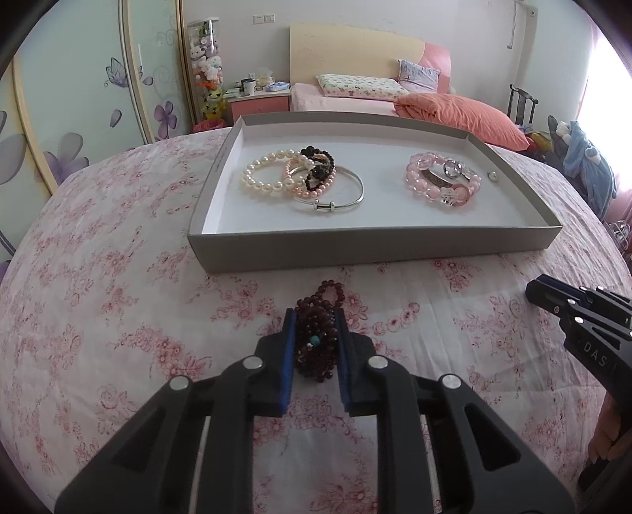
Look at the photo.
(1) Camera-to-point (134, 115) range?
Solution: roughly 90 centimeters
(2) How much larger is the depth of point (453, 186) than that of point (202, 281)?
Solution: roughly 6 centimeters
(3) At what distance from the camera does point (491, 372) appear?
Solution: roughly 11 centimeters
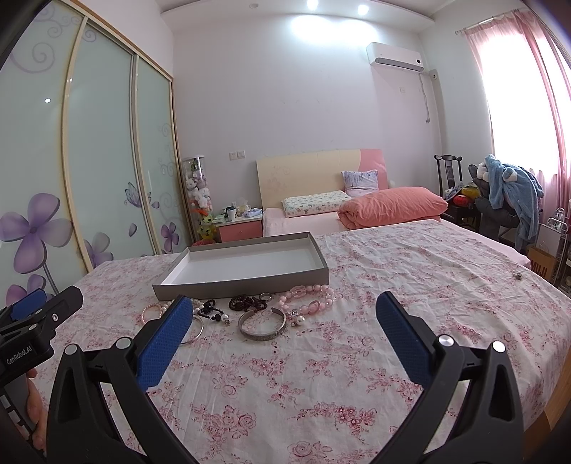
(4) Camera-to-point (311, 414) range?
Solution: roughly 15 centimeters
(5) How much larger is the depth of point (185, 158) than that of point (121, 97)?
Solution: roughly 116 centimeters
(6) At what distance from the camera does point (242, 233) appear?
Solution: roughly 217 centimeters
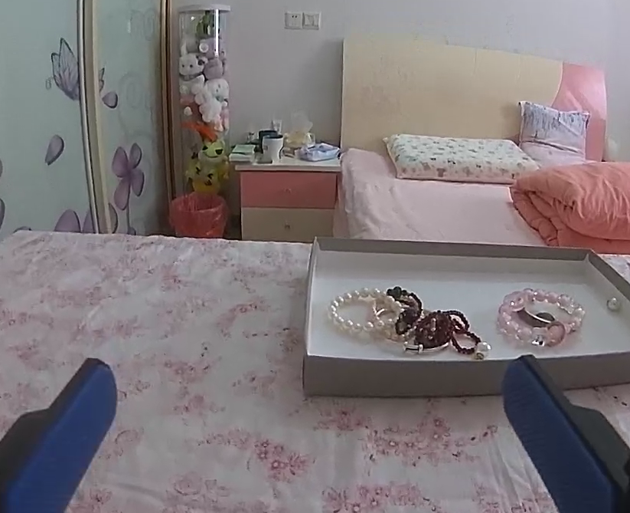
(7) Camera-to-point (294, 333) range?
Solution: roughly 39 centimeters
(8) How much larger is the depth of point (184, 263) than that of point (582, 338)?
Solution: roughly 13 centimeters
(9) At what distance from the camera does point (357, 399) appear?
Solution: roughly 32 centimeters
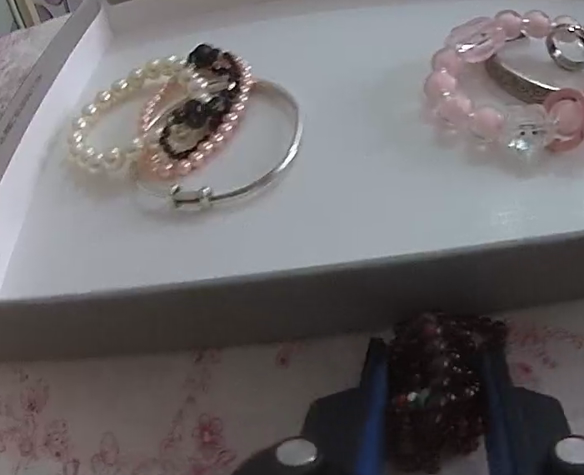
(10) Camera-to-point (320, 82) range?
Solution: roughly 21 centimeters
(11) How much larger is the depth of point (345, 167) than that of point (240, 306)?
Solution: roughly 5 centimeters
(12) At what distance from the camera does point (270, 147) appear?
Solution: roughly 19 centimeters
